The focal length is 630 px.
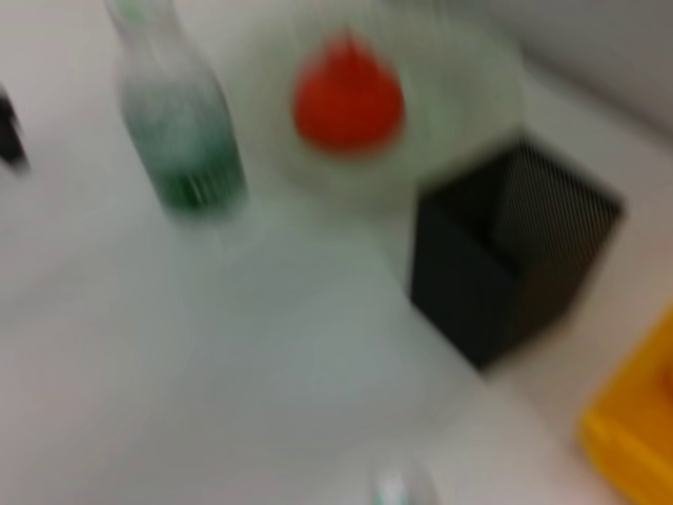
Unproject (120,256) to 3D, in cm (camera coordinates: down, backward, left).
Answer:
(0.1, -42.6, 14.9)

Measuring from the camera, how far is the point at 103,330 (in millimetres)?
391

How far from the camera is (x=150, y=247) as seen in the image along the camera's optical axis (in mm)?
430

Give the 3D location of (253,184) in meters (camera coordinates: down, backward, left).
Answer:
(-0.050, -0.462, 0.065)

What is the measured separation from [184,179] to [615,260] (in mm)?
277

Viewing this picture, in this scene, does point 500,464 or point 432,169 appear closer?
point 500,464

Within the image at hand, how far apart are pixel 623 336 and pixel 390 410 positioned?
5.66 inches

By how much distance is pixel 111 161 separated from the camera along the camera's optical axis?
0.484 metres

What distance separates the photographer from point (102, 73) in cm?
56.3

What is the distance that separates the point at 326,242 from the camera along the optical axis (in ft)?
1.398

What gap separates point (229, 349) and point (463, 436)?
0.142 metres

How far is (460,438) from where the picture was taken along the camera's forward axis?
34.1 cm

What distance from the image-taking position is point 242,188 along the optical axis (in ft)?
1.461

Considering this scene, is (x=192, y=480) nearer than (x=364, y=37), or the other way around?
(x=192, y=480)

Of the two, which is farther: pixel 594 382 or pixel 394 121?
pixel 394 121

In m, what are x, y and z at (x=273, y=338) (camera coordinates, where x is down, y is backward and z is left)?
(0.051, -0.382, 0.042)

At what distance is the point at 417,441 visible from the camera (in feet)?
1.119

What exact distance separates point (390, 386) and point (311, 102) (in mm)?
213

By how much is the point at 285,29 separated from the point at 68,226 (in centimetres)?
22.5

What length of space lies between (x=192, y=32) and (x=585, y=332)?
0.439 m

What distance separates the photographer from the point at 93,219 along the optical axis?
44.8 cm
